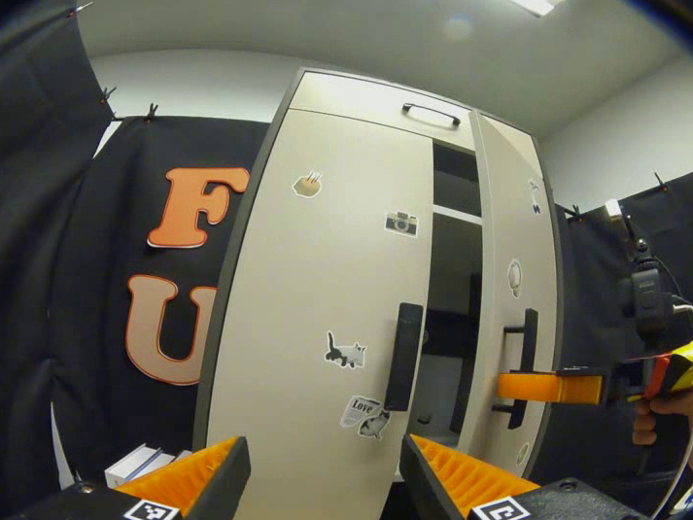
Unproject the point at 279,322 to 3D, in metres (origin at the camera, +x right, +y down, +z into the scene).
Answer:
(-0.082, 0.086, 0.368)

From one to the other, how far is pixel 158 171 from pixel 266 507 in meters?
1.04

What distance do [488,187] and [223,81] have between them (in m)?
1.96

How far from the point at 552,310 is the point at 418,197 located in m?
0.30

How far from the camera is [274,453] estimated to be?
316mm

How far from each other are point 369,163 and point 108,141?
0.96 metres

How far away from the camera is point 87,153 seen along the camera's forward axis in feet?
2.24

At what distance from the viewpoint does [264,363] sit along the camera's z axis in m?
0.35

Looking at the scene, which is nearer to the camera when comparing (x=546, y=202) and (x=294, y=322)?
(x=294, y=322)

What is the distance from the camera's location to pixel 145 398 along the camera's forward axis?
2.174 feet

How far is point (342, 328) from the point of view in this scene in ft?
1.25

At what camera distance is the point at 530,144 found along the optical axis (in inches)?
22.62

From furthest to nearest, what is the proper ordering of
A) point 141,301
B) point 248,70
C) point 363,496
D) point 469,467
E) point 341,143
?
point 248,70
point 141,301
point 341,143
point 363,496
point 469,467

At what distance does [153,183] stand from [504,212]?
3.149 ft

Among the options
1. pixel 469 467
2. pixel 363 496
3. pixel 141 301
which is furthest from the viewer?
pixel 141 301

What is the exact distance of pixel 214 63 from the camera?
1.61 metres

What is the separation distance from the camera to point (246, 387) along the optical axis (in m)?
0.34

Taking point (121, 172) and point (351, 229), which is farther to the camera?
point (121, 172)

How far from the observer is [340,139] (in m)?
0.48

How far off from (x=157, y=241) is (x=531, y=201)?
0.91 metres

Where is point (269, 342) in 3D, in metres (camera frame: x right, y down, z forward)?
(-0.094, 0.114, 0.358)

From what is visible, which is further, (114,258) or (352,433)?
(114,258)

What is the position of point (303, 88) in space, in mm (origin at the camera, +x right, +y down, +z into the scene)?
(-76, -383, 521)
